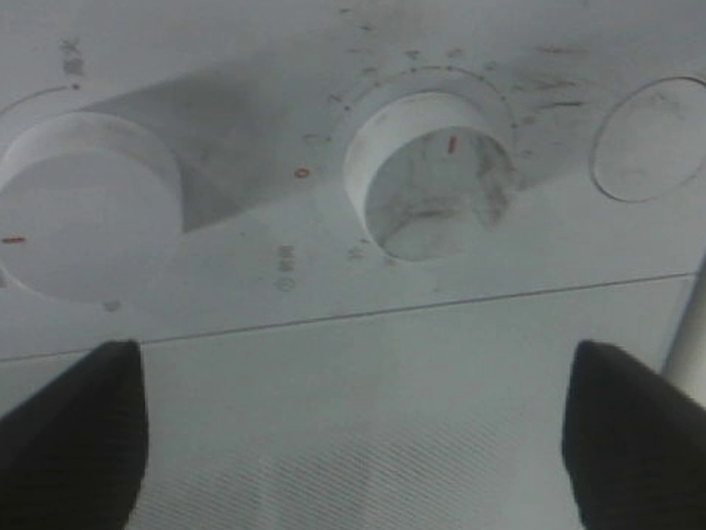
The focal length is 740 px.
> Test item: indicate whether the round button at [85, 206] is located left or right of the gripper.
left
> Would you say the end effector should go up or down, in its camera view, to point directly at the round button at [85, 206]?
up
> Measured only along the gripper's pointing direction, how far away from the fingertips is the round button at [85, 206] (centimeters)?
approximately 3.4 cm
